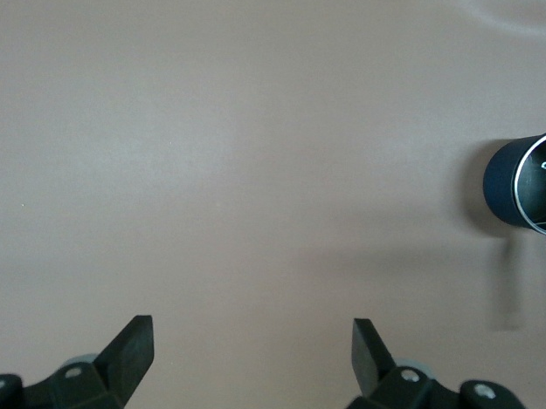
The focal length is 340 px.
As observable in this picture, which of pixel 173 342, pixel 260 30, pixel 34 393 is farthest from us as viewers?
pixel 173 342

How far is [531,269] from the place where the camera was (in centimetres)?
61.4

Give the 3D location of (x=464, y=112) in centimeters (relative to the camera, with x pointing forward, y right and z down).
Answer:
(59.5, 33.9, -16.2)

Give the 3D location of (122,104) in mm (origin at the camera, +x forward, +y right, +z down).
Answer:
(595, -264, -176)

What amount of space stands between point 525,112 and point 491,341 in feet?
1.392

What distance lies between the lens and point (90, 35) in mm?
587

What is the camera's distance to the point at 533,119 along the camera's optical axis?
59.6cm

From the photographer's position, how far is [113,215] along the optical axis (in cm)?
60.8

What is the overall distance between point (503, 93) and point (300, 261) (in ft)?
1.532

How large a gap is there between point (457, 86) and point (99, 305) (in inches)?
29.80

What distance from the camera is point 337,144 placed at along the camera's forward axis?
0.599m

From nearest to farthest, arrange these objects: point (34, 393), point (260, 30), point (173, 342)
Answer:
point (34, 393) < point (260, 30) < point (173, 342)

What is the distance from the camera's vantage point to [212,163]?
60.2 cm

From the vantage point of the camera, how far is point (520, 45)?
587 mm

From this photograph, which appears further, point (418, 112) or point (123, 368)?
point (418, 112)

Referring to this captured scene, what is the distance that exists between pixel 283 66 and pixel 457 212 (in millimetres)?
405

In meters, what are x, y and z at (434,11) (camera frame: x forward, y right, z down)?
(0.584, 0.280, -0.334)

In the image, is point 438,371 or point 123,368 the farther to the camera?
point 438,371

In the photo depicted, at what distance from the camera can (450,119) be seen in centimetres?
59.6

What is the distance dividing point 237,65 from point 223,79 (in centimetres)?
3.4

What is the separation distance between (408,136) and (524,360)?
477 mm

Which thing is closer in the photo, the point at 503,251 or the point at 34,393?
the point at 34,393

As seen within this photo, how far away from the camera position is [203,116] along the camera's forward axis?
1.956 feet
